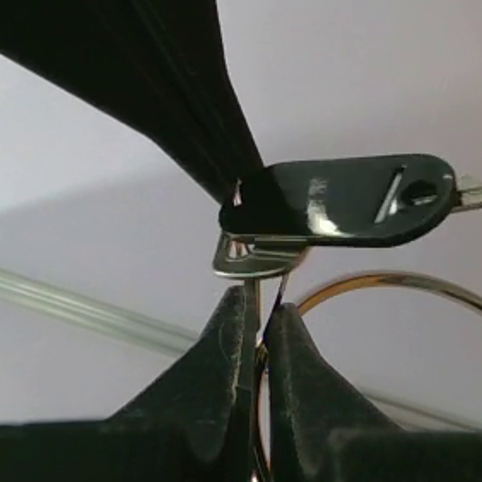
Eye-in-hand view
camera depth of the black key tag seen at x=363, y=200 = 5 in
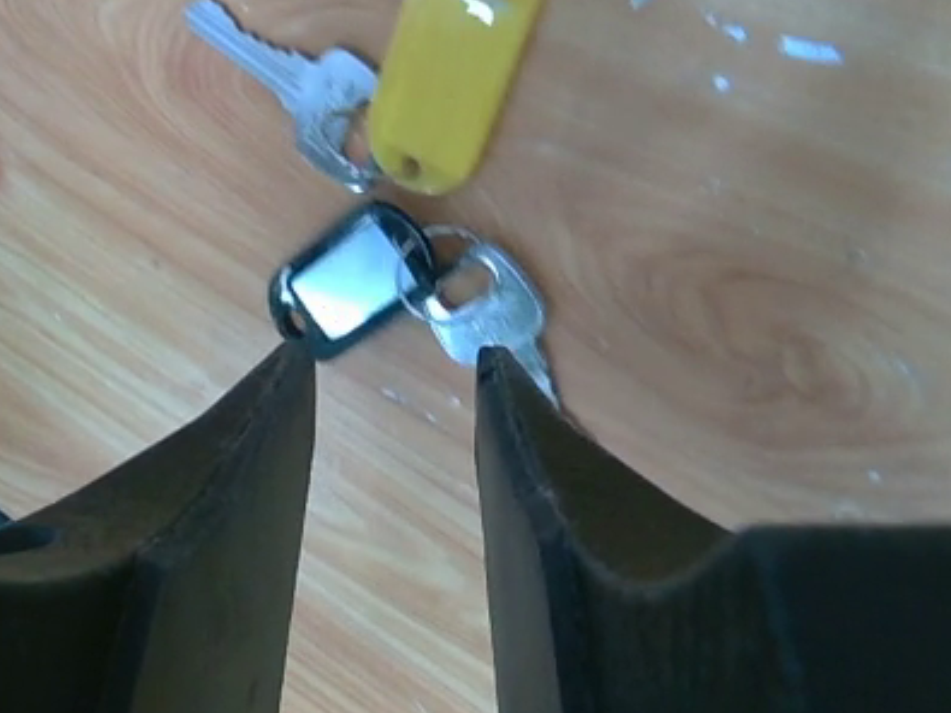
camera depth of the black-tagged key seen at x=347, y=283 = 7 in
